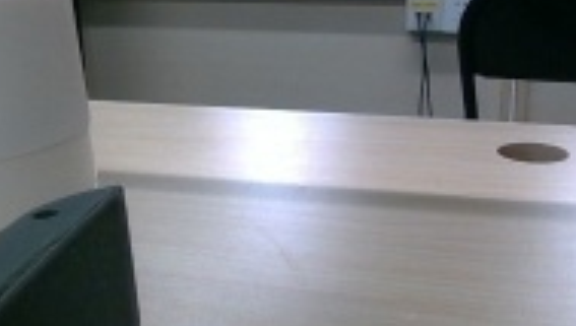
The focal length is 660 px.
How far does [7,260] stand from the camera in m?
0.073

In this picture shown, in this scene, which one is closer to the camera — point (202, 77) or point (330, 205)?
point (330, 205)

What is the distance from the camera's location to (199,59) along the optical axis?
1730mm

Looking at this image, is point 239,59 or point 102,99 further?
point 102,99

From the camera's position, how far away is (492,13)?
0.880 metres

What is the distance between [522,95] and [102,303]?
4.888ft

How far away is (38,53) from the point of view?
0.144 meters

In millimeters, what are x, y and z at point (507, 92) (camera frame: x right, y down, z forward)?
(506, -162, 1473)

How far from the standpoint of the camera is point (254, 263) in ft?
1.015

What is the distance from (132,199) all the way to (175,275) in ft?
0.358

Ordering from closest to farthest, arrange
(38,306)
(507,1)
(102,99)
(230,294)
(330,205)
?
(38,306), (230,294), (330,205), (507,1), (102,99)

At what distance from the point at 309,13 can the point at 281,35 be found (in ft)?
0.290

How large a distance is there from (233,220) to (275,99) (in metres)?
1.350

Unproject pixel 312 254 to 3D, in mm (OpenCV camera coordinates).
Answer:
(12, 43, 315)

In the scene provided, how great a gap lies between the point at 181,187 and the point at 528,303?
229 mm

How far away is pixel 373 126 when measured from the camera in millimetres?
539

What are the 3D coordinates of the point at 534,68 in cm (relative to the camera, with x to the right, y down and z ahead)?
(35.4, -13.6, 91.0)

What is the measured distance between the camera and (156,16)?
173.5 cm

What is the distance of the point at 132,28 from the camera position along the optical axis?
1.766m

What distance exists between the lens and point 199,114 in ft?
1.966

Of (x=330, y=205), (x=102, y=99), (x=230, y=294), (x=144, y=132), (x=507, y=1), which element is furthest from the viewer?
(x=102, y=99)

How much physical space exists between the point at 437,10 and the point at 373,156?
112.9cm

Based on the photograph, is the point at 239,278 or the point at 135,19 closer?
the point at 239,278
